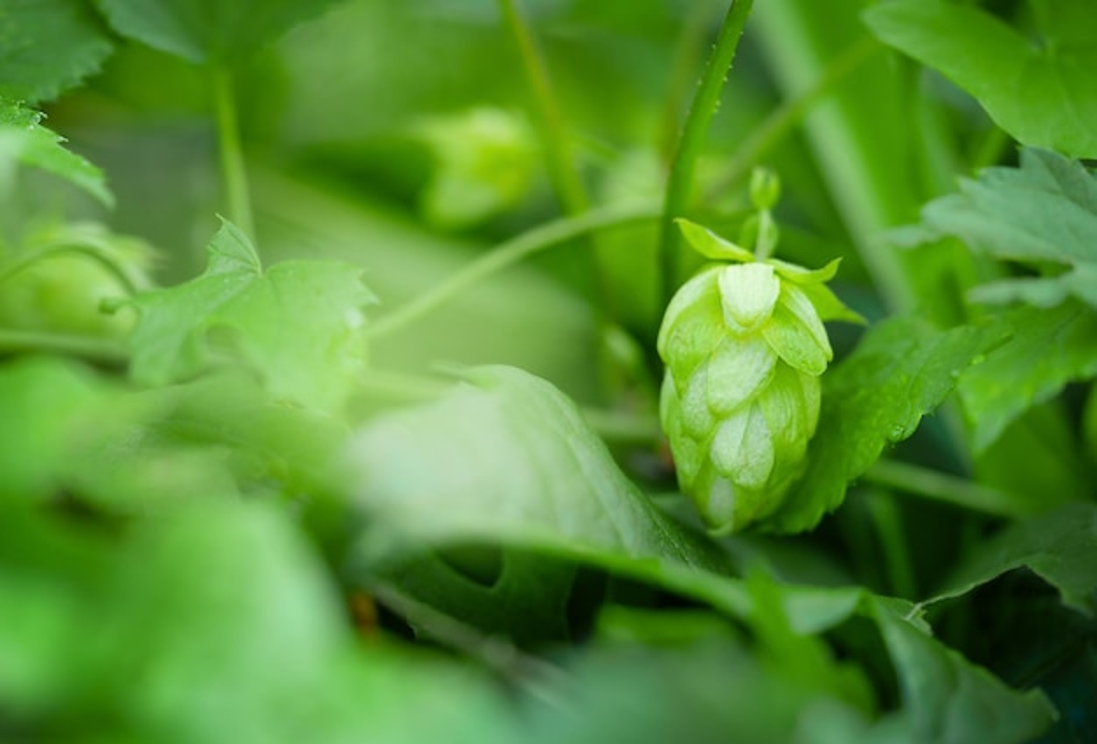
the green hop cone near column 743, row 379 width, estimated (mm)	20
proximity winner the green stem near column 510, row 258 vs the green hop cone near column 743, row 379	green hop cone
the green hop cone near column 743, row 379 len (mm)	36
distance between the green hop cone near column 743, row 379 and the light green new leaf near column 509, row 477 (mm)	48
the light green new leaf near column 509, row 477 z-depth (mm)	204
